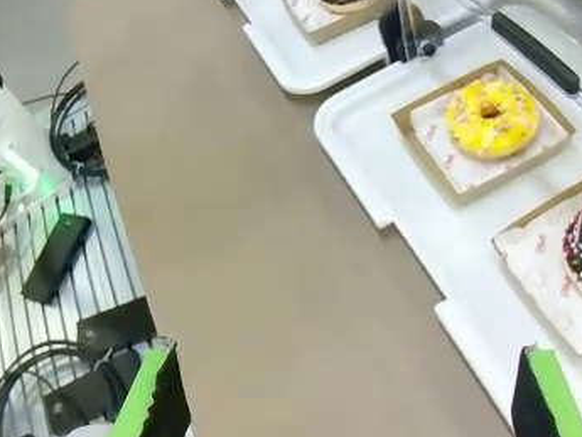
Depth to the spot at [353, 422], please. Measure in meters.
0.494
whats closer to the camera the spot at [513, 108] or the spot at [400, 427]
spot at [400, 427]
Of the spot at [527, 270] and the spot at [407, 129], which has the smaller depth?
spot at [527, 270]
